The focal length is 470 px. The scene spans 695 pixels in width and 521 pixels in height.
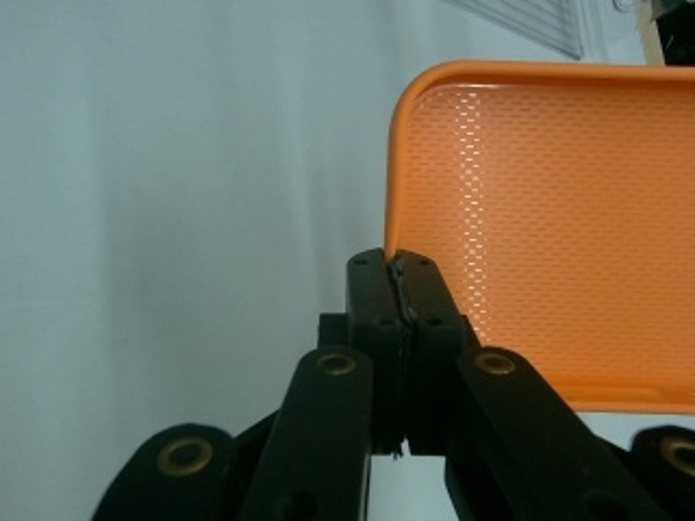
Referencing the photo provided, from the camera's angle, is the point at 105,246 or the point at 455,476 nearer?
the point at 455,476

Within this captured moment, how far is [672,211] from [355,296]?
0.219 feet

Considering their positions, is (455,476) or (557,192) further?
(557,192)

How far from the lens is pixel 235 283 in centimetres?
17.1

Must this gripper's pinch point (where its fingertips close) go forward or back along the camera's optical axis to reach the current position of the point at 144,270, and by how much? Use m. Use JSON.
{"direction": "forward", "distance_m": 0.043}

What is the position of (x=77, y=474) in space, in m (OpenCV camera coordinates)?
(-0.078, 0.061, 0.135)

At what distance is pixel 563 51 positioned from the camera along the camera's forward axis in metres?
0.33

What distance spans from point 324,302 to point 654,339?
0.384 feet

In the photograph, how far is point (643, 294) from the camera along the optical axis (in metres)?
0.10

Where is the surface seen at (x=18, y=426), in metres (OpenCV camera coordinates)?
(-0.091, 0.046, 0.129)

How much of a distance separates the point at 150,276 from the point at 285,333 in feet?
0.17

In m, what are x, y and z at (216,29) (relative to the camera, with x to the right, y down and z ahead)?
(-0.052, -0.092, 0.186)

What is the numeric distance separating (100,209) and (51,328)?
0.130 ft

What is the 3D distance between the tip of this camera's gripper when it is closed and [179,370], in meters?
0.08

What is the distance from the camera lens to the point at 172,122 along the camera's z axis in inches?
6.68

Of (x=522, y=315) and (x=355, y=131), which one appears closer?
(x=522, y=315)

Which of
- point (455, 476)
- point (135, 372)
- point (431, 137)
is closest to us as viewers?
point (455, 476)

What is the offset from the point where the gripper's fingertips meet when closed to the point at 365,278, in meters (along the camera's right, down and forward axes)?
(-0.005, -0.003, -0.026)

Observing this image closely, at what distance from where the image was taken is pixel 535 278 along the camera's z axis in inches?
3.82

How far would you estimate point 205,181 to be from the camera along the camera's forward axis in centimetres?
17.2

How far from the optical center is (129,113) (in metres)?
0.16

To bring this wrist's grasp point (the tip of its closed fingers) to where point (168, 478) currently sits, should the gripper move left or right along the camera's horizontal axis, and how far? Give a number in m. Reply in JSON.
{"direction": "left", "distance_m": 0.028}

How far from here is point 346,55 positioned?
220mm

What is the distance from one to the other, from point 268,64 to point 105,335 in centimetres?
12.4

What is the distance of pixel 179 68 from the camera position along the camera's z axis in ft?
0.57

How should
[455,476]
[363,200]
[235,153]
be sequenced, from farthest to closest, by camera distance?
[363,200] > [235,153] > [455,476]
